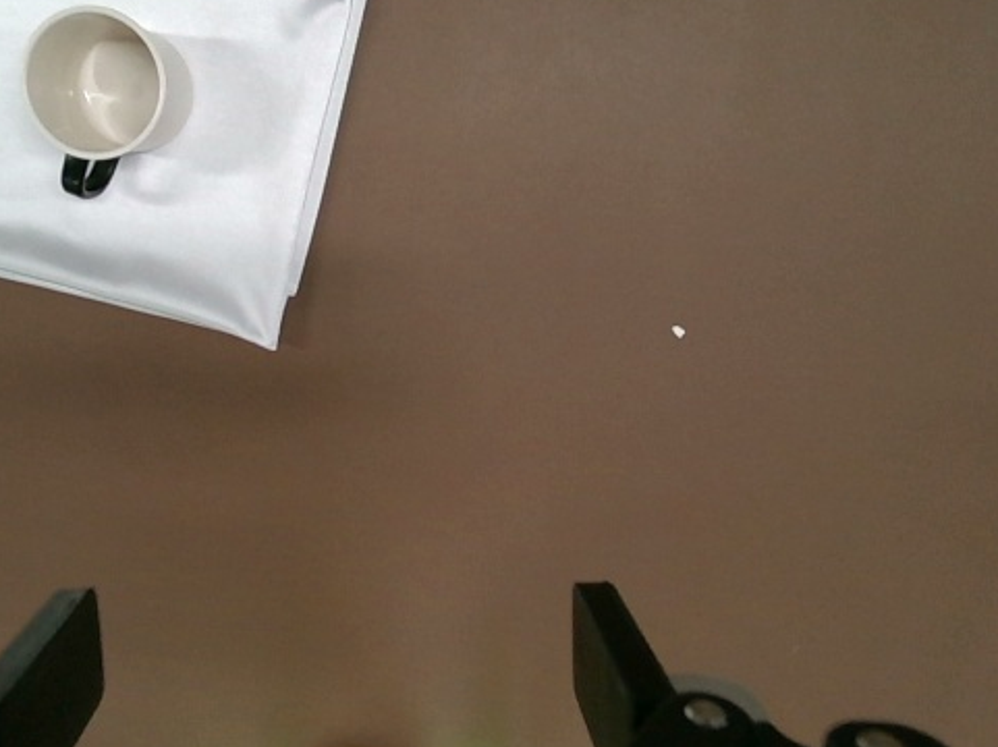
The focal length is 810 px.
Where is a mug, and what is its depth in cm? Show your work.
Location: (108, 88)
Endpoints: (37, 119), (184, 61)
Apparent span = √((184 - 37)² + (119 - 61)²) = 158 px
Actual span ≈ 10.6 cm
Distance = focal length × actual span / apparent span = 810 × 10.6 / 158 = 54.3 cm
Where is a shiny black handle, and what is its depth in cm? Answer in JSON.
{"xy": [86, 177], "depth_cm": 55.0}
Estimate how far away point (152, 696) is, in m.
0.685
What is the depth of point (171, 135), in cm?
57.8
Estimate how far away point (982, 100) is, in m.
0.579
